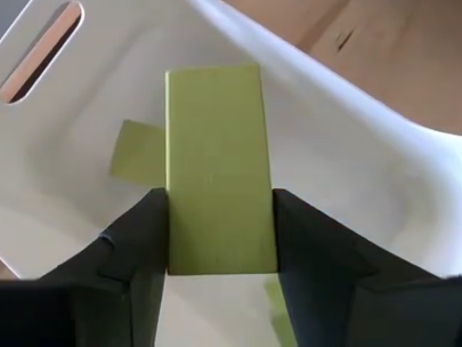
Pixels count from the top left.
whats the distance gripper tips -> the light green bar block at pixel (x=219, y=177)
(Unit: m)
0.015 metres.
